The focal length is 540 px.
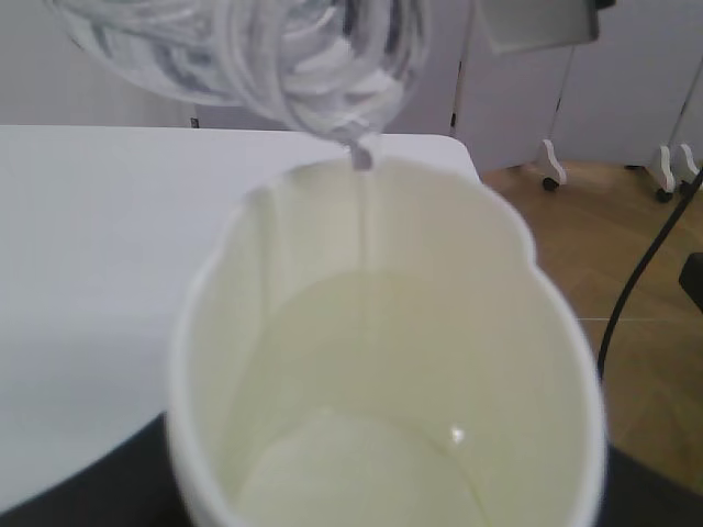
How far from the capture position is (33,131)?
525 mm

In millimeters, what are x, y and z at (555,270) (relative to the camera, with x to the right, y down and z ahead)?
(577, 71, 1539)

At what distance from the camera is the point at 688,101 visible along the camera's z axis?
1878mm

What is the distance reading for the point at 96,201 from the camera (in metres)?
0.43

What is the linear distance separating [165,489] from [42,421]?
0.24 meters

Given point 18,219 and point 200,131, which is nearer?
point 18,219

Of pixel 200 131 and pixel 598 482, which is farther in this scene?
pixel 200 131

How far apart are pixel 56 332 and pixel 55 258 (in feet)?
0.25

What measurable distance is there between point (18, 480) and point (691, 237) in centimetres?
190.2

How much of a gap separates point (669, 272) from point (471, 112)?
0.76 metres

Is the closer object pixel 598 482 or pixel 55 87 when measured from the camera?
pixel 598 482

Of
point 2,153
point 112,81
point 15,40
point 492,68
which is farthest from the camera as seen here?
point 492,68

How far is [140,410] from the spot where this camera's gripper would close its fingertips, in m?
0.19

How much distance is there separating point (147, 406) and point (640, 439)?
1.10 m

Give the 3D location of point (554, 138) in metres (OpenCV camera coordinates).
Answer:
(0.717, -0.378, 1.924)

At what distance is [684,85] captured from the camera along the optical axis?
6.040 ft

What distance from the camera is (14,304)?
0.33 m

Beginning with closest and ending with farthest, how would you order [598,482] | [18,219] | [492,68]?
1. [598,482]
2. [18,219]
3. [492,68]

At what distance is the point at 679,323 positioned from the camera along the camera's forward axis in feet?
4.51

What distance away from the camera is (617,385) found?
119.8 centimetres

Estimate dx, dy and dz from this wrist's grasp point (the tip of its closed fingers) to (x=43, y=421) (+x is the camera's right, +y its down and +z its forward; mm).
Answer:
(-151, 53, 142)

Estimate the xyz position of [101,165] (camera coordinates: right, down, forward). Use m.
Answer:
(-0.218, -0.070, 0.474)

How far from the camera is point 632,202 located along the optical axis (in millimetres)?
1863

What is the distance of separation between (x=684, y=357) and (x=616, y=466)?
4.707 ft

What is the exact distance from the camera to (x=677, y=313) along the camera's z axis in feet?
4.61

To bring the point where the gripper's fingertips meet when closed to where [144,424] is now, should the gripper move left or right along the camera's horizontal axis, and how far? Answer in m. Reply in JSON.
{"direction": "left", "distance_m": 0.102}

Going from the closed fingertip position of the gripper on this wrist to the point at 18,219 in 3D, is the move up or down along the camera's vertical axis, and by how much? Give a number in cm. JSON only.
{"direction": "up", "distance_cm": 5.1}
